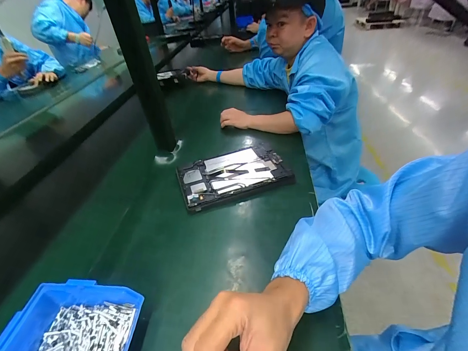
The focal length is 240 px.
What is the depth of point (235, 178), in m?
0.533
